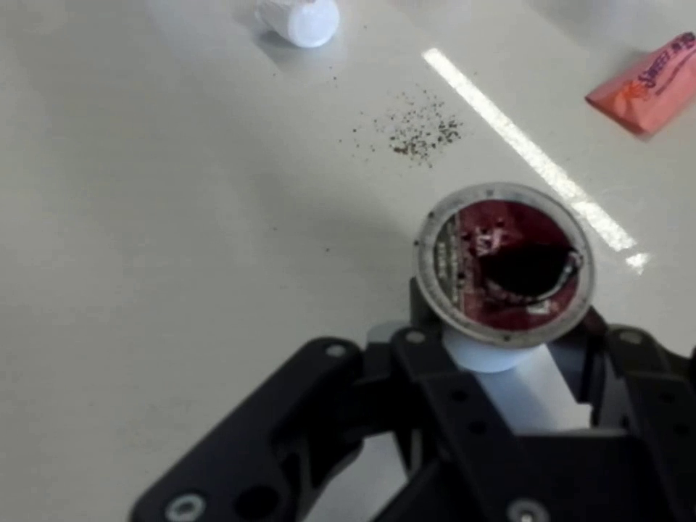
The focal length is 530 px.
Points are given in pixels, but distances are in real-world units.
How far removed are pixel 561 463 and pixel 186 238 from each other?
0.570ft

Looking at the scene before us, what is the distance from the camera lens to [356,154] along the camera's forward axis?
22.9 cm

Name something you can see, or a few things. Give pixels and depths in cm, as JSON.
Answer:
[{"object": "coffee pod", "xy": [504, 262], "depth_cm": 14.4}, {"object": "pink packet", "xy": [654, 84], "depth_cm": 21.3}]

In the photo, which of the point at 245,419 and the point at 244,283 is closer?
the point at 245,419

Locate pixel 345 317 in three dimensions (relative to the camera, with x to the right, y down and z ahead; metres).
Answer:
(-0.001, 0.021, 0.192)

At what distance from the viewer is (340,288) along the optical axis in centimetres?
19.9

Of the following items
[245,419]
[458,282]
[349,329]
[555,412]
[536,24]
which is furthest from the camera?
[536,24]

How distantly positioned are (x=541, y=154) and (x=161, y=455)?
0.591 ft

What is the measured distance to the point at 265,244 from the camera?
0.214 m

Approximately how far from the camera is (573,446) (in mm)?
91

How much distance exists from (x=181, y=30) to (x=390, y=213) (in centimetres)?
16.6

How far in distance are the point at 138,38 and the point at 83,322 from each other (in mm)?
164

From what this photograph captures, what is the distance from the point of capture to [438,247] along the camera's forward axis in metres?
0.147

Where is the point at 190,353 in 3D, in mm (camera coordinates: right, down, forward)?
(-56, 33, 196)

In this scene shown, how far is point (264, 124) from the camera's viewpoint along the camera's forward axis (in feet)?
0.809

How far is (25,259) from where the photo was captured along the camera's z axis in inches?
9.05

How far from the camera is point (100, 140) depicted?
0.258m

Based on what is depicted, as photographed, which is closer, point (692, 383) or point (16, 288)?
point (692, 383)
